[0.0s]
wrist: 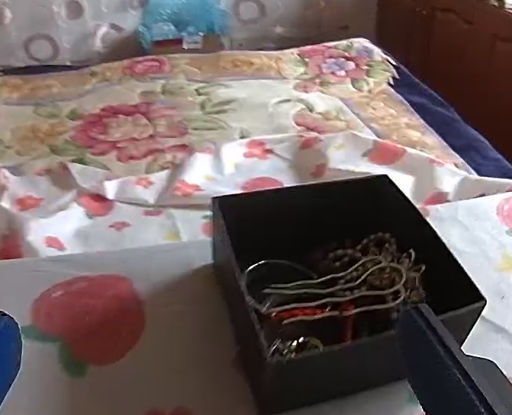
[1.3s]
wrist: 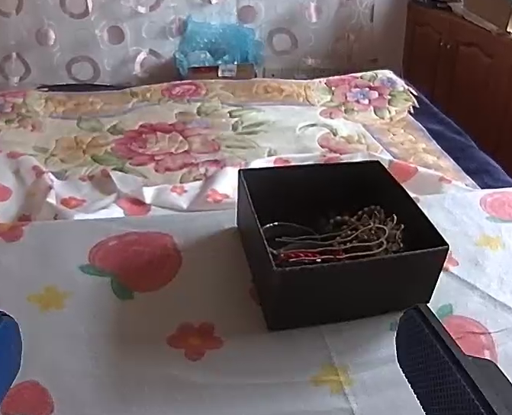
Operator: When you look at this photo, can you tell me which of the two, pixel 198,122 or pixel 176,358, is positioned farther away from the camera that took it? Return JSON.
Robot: {"value": "pixel 198,122"}
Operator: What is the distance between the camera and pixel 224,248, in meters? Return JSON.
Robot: {"value_m": 0.386}
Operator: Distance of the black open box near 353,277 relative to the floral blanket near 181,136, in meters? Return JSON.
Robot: {"value_m": 0.971}
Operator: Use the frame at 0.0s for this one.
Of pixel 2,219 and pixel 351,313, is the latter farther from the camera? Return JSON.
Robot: {"value": false}
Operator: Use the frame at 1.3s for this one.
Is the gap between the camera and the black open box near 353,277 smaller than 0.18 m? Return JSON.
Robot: {"value": false}
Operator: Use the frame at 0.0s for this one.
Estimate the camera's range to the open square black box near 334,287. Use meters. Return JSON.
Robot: {"value_m": 0.282}
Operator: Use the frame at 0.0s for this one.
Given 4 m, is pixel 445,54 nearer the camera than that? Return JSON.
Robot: {"value": true}
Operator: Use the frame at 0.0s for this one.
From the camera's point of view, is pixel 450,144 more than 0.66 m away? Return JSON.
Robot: {"value": true}
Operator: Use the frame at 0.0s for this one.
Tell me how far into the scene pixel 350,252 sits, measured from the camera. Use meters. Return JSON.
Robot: {"value_m": 0.308}
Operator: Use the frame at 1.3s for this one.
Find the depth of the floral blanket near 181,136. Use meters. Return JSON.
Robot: {"value_m": 1.204}
